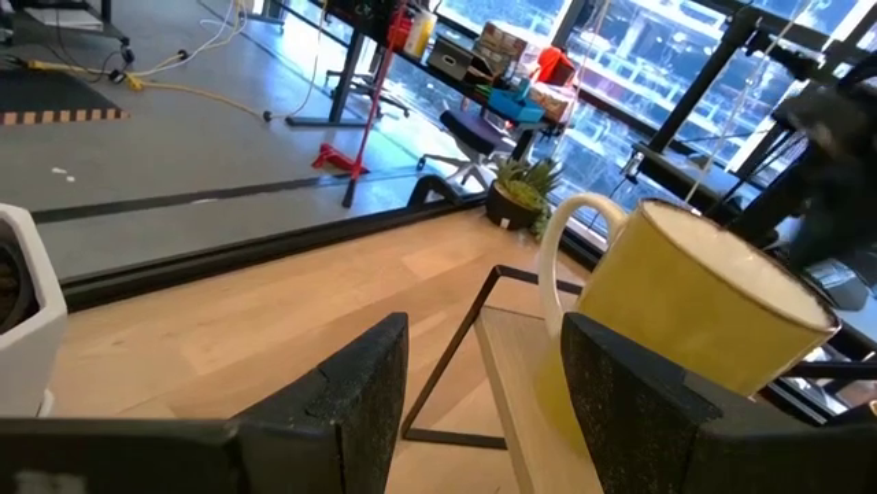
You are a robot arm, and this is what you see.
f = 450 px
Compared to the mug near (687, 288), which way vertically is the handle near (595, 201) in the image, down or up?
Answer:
up
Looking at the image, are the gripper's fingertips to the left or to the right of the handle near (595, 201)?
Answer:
left
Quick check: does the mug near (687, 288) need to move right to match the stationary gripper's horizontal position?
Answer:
Nope.
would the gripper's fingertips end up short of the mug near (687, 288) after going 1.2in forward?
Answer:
Yep.
